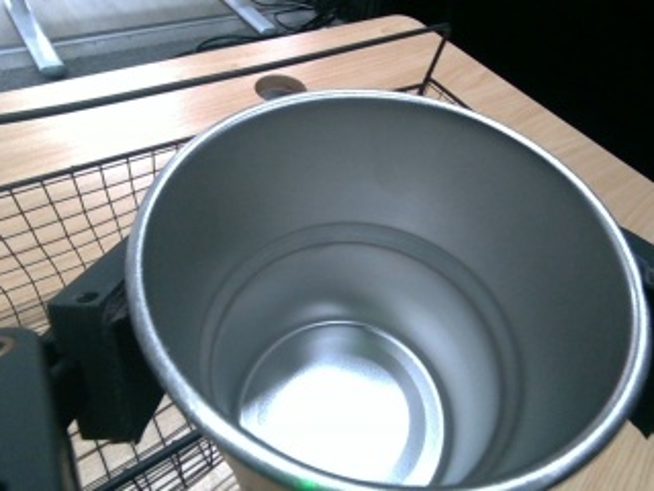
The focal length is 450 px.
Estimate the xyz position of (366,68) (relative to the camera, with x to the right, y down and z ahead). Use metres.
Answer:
(0.043, -0.189, 0.472)

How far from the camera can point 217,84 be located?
0.412 m

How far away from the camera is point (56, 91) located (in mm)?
374

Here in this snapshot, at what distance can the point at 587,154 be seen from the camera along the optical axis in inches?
16.90

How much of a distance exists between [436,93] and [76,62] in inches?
62.22

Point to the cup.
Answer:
(385, 297)

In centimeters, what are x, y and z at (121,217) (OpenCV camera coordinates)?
(-13.6, -1.8, 30.1)

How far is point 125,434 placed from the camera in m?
0.075

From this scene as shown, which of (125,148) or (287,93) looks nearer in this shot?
(125,148)

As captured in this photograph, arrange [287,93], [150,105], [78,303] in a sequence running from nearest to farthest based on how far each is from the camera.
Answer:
[78,303]
[150,105]
[287,93]

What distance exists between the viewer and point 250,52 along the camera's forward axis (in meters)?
0.459

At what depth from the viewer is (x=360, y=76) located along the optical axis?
46.0 centimetres

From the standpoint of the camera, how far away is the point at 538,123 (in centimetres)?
45.1

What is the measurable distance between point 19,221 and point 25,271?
0.051m

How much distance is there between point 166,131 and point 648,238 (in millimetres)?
413

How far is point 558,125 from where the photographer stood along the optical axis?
0.455 metres

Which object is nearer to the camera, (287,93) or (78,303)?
(78,303)

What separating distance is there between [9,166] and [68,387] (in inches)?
12.51
